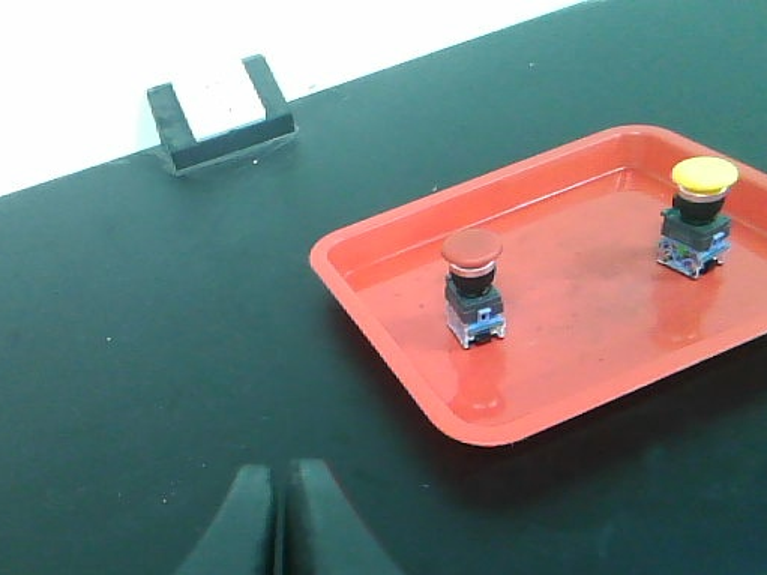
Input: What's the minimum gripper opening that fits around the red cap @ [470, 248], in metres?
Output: 0.036 m.
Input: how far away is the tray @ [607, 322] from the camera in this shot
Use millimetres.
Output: 509 mm.
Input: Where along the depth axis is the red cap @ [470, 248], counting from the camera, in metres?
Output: 0.477 m.
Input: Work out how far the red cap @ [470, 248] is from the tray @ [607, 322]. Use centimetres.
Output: 11.5 cm.
